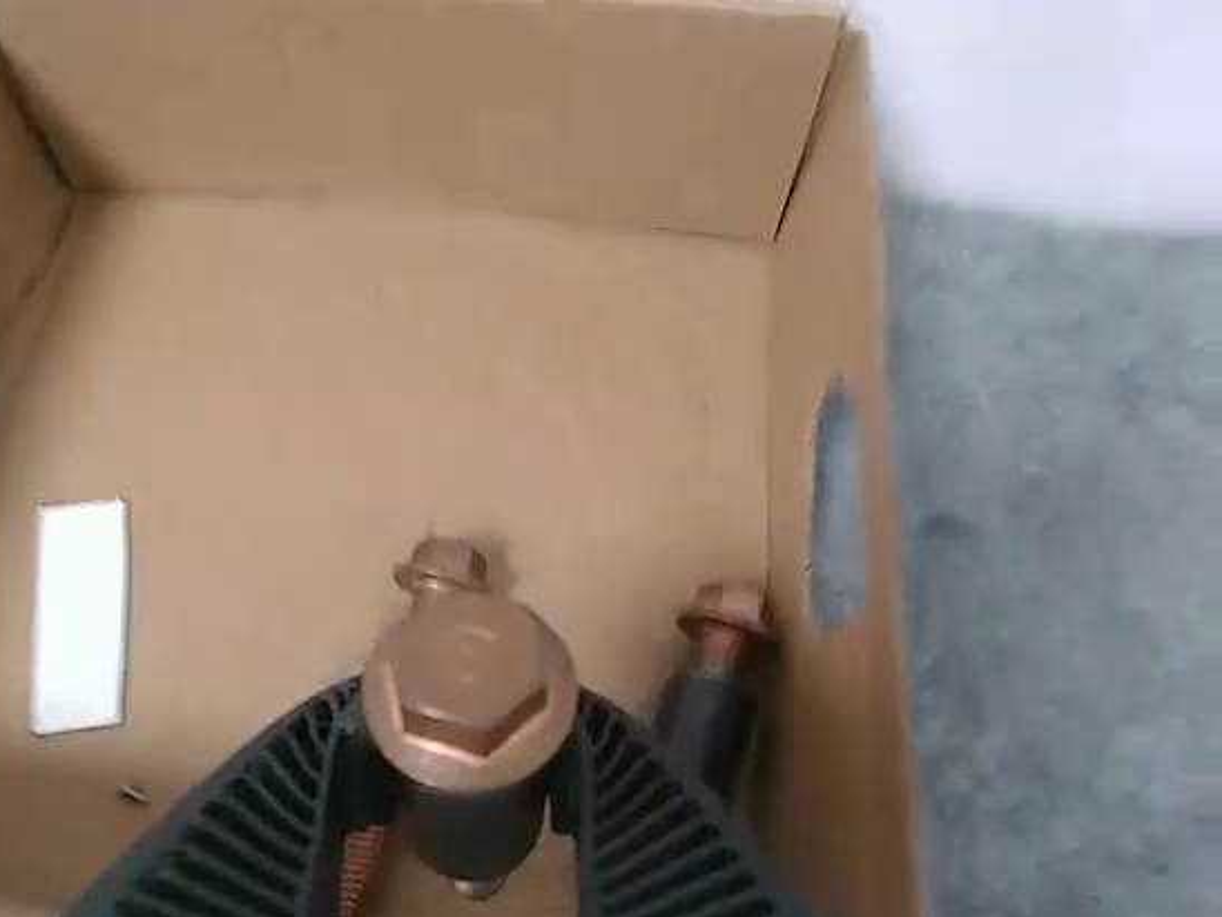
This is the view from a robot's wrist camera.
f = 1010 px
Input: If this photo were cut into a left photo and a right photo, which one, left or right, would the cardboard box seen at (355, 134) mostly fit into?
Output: Left.
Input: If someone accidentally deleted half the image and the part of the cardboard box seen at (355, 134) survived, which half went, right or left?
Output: Right.
